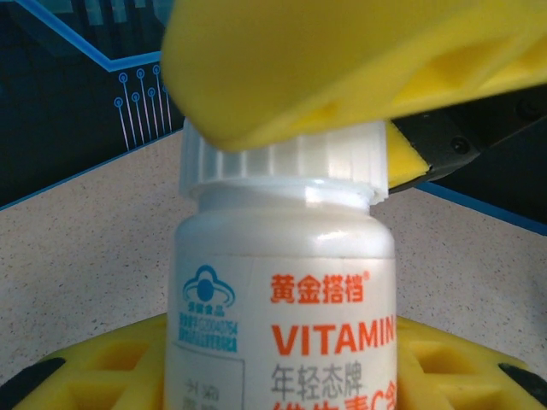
the point at [67, 248]/the white vitamin bottle at pixel [286, 300] closer to camera ... white vitamin bottle at pixel [286, 300]
the point at [153, 326] to the white vitamin bottle at pixel [286, 300] dist (cm) ... 4.3
depth at the point at [102, 342] (cm) ... 6.7
the point at [143, 353] or the point at [394, 196] nearer camera ... point at [143, 353]
the point at [24, 266] range from camera (cm) ... 39.3
the point at [510, 231] depth (cm) ... 53.1
the point at [153, 326] observed depth (cm) ... 7.4
the point at [67, 248] → the point at [143, 353] length (cm) ... 42.6
